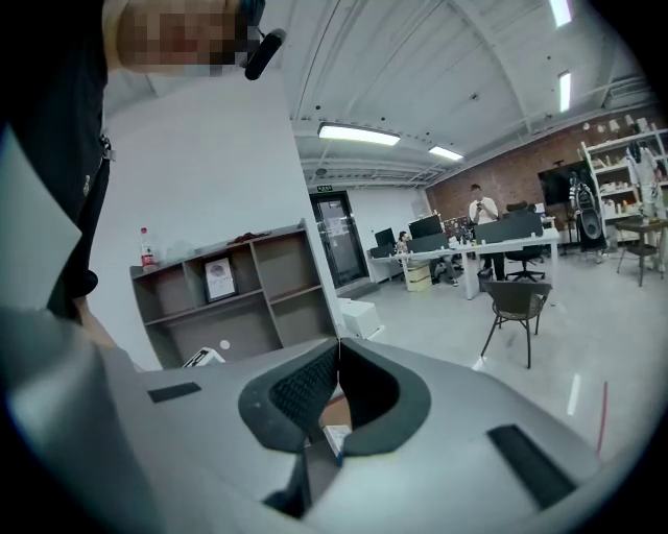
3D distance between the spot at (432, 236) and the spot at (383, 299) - 150.4cm
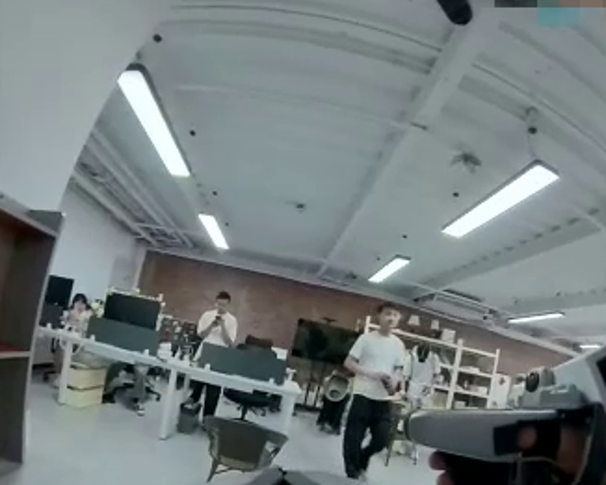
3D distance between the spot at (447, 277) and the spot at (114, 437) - 496.4cm
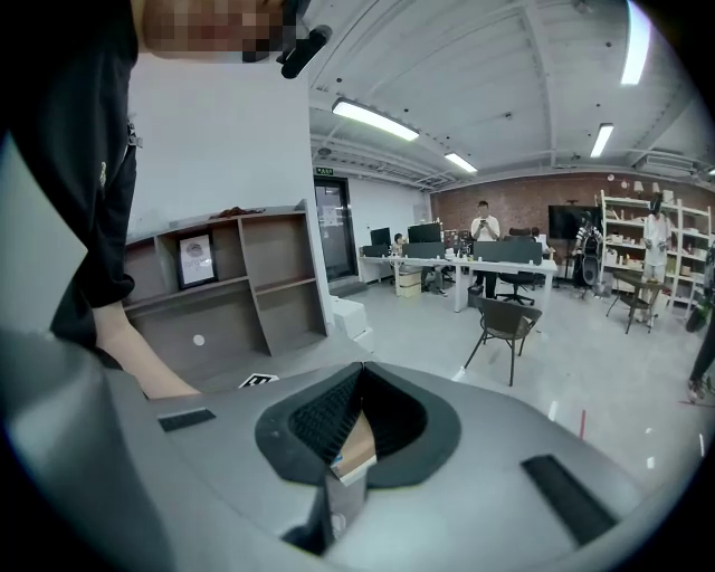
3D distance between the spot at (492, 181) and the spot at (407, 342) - 466.3cm
